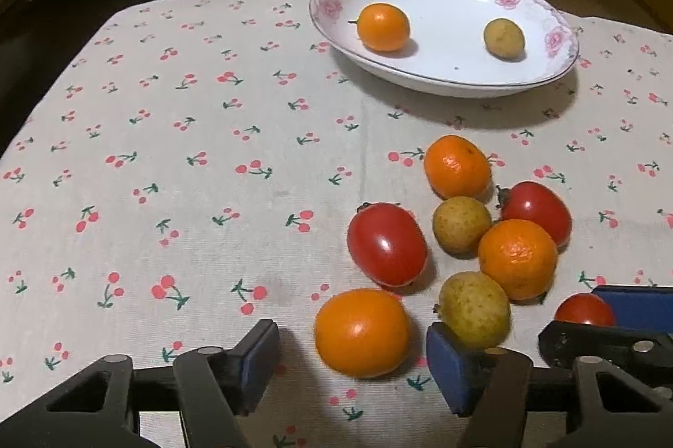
Let me check the distance from the white floral plate at column 448, row 1 to the cherry-print cloth at column 181, row 189.
(A) 12.5 centimeters
(B) 18.0 centimeters
(C) 25.9 centimeters
(D) 8.7 centimeters
C
Could a parallel gripper set to 4.8 centimeters close around the orange at column 361, row 328?
(A) No
(B) Yes
B
